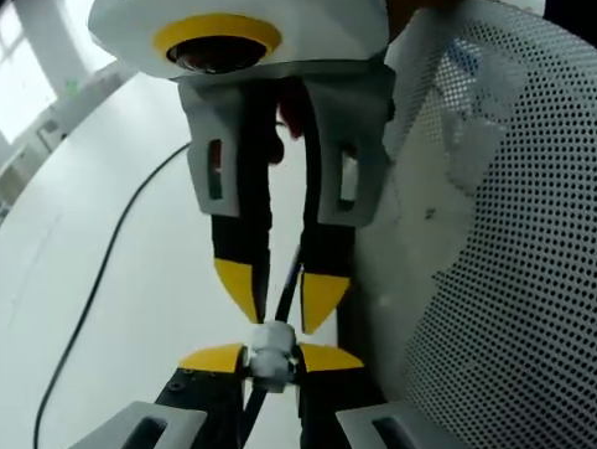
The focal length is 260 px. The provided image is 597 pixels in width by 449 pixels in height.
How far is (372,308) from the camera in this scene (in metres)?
0.210

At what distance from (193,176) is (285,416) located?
0.594ft

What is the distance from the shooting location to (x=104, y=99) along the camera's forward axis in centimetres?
117.5

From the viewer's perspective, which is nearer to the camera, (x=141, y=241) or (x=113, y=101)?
(x=141, y=241)

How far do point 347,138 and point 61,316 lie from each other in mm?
413

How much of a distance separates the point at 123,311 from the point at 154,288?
0.050m

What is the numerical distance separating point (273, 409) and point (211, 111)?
8.03 inches

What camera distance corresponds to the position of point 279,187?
324 mm

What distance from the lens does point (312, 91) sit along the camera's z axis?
80 millimetres

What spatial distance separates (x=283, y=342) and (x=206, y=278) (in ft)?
0.578

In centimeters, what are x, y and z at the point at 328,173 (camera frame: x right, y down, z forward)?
(1.1, -1.8, 9.1)

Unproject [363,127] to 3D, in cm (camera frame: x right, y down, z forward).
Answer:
(2.2, -3.2, 8.2)

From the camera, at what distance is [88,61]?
1.652m

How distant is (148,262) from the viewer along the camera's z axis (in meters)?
0.281

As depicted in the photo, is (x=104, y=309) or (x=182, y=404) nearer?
(x=182, y=404)

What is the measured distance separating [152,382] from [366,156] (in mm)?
253

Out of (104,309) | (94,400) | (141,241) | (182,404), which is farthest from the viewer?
(141,241)

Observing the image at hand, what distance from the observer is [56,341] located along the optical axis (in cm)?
21.4

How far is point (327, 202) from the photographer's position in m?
0.094

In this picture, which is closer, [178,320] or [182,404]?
[182,404]

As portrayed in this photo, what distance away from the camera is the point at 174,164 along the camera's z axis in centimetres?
41.4

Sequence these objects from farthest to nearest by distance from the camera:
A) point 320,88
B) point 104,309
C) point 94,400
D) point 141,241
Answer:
point 141,241, point 104,309, point 94,400, point 320,88

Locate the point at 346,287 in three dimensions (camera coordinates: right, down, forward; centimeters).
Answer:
(2.0, 2.6, 10.6)
